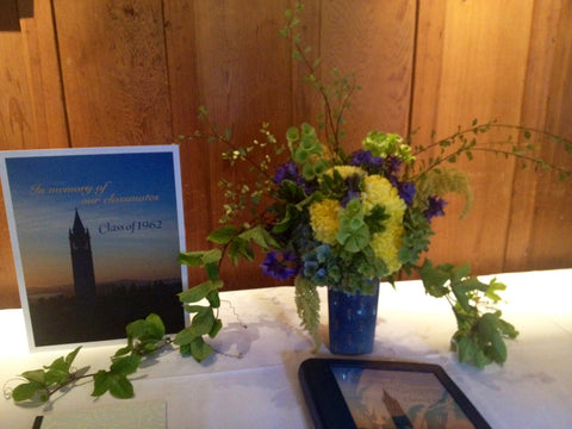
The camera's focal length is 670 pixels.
What distance is the blue glazed pot from the camera at? Answer in a sentence.
The depth at the blue glazed pot is 933 millimeters.

What depth does the camera see the yellow chrysanthemum flower @ (392, 224) at? Answer in a sentence.
The z-distance from the camera to the yellow chrysanthemum flower @ (392, 224) is 840 millimeters.

Give an estimate of the distance between the leafy branch @ (103, 378) and the yellow chrysanthemum flower @ (392, 224). Answer in a sentence.
From the leafy branch @ (103, 378) to the yellow chrysanthemum flower @ (392, 224) it is 421 millimeters.

Which is farther from the spot the photo was taken from, the leafy branch @ (103, 378) or pixel (203, 95)? Answer in a sentence.
Of the leafy branch @ (103, 378) and pixel (203, 95), the camera is farther from pixel (203, 95).

How far off is the blue glazed pot @ (352, 322) from pixel (203, 95)? Answer in a sentence.
The distance of pixel (203, 95) from the blue glazed pot @ (352, 322) is about 462 millimeters.

Nearer to camera: pixel (393, 88), or pixel (299, 173)? Answer in a sentence.
Between pixel (393, 88) and pixel (299, 173), the one more in the foreground is pixel (299, 173).

I want to know how far pixel (122, 200) is from the camera. Answer in a sentence.
The z-distance from the camera to pixel (122, 200) is 930 millimeters.

I want to know how far pixel (393, 88) is from pixel (299, 173). Answer in a sentence.
The distance from pixel (393, 88) to pixel (299, 173) is 388 millimeters.

